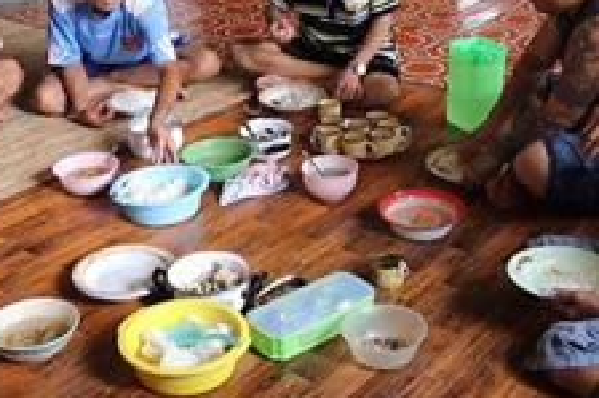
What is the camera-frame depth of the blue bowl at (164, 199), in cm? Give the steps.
Opposite edges: (108, 192), (209, 186)
Real span across the line of sight ≈ 26.0 cm
Span in the image = √((209 - 108)² + (192 - 186)²) = 101 px
Focal length ≈ 1010 px
Depth = focal length × real span / span in the image = 1010 × 26.0 / 101 = 260.0 cm
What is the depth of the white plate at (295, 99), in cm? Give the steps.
Opposite edges: (256, 96), (325, 96)
Real span across the line of sight ≈ 22.5 cm
Span in the image = 325 - 256 = 69 px
Depth = focal length × real span / span in the image = 1010 × 22.5 / 69 = 329.3 cm
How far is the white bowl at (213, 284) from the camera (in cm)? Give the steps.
Opposite edges: (167, 267), (249, 283)
Real span across the line of sight ≈ 18.5 cm
Span in the image = √((249 - 167)² + (283 - 267)²) = 84 px
Depth = focal length × real span / span in the image = 1010 × 18.5 / 84 = 222.4 cm
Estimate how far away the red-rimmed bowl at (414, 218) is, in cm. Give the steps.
Opposite edges: (377, 214), (463, 214)
Real span across the line of sight ≈ 21.8 cm
Span in the image = 463 - 377 = 86 px
Depth = focal length × real span / span in the image = 1010 × 21.8 / 86 = 256.0 cm
